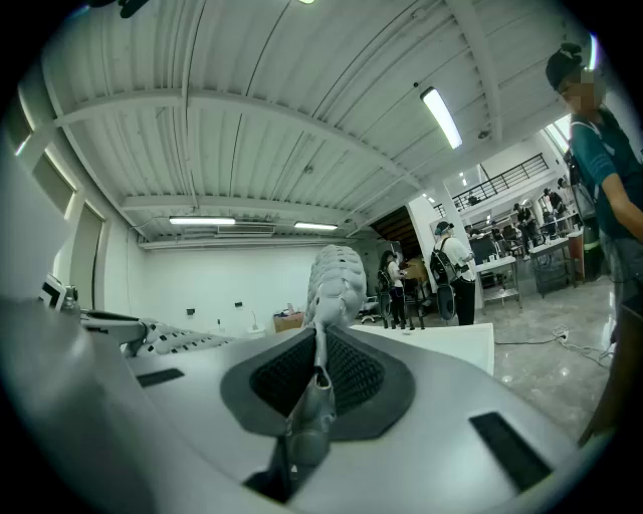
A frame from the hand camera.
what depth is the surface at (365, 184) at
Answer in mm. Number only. 2866
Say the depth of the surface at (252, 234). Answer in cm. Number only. 346.7
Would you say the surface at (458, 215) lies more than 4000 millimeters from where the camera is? no
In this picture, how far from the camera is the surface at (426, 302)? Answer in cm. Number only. 288.8
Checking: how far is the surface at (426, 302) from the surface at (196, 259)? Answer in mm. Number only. 5521
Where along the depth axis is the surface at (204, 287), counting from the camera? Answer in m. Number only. 3.077
